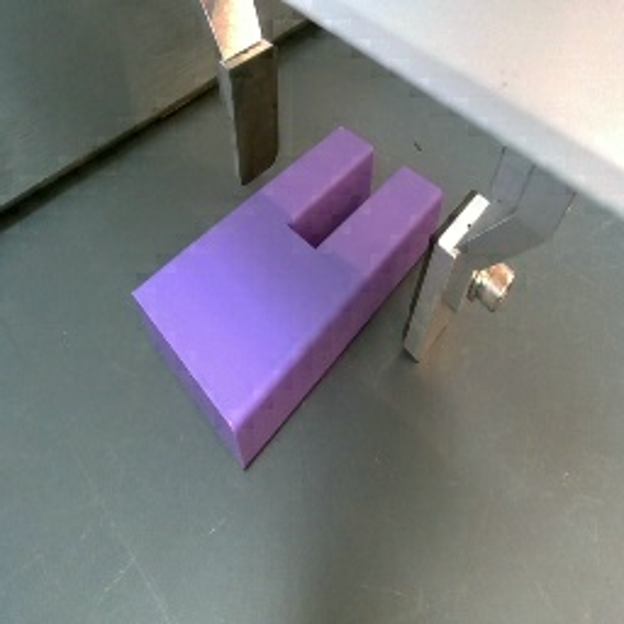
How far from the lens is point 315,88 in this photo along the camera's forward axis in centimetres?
22.3

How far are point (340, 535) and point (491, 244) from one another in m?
0.070

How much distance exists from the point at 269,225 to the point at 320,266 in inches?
0.93

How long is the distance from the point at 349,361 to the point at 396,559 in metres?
0.048

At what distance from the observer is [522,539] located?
101 mm

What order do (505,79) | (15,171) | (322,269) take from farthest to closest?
1. (15,171)
2. (322,269)
3. (505,79)

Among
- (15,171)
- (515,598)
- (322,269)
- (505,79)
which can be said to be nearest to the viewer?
(505,79)

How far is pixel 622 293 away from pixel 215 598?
161mm

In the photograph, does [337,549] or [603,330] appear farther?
[603,330]

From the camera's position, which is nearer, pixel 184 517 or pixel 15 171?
pixel 184 517

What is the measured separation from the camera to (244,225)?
5.27 inches

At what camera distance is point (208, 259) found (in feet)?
0.413

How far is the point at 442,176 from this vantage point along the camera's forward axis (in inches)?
7.06

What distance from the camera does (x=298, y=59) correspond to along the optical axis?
9.52 inches

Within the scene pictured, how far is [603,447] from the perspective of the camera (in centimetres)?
11.3

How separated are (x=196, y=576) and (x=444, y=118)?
0.650ft

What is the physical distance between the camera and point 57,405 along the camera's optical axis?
0.123 metres

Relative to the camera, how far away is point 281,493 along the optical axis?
108mm

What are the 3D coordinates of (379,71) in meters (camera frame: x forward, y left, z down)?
(0.232, -0.045, -0.111)

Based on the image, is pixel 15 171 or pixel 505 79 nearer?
pixel 505 79

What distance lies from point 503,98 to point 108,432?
0.122 metres

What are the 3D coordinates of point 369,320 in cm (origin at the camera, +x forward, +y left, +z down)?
(13.8, -2.3, 0.2)

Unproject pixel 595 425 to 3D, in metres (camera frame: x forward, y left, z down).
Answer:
(0.116, -0.090, 0.026)
